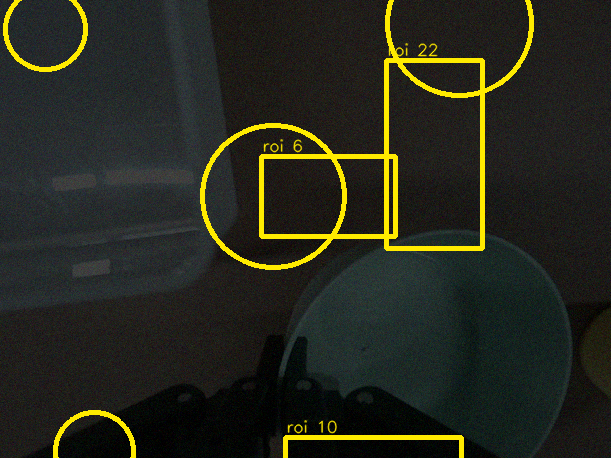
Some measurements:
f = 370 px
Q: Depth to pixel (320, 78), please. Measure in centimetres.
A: about 19.8 cm
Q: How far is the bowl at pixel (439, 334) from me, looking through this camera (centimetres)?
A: about 17.9 cm
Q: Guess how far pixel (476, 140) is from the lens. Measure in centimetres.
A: about 20.3 cm
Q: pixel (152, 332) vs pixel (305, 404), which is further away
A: pixel (152, 332)
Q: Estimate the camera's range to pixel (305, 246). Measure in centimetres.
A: about 20.8 cm
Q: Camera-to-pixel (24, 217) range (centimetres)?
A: about 20.3 cm
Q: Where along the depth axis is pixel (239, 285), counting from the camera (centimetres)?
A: about 21.0 cm
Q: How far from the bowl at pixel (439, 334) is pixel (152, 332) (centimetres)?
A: about 15.7 cm
